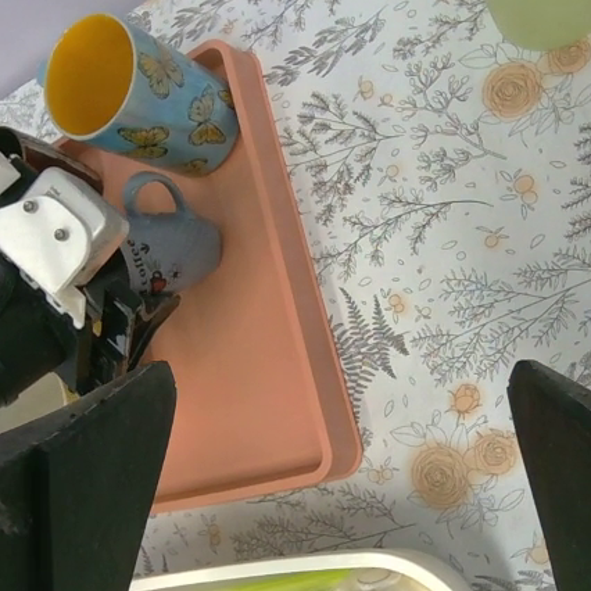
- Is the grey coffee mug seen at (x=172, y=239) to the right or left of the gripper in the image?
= left
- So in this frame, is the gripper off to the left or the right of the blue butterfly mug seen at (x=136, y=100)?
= right
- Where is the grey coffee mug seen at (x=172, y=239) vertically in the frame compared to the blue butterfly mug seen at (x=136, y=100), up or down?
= down
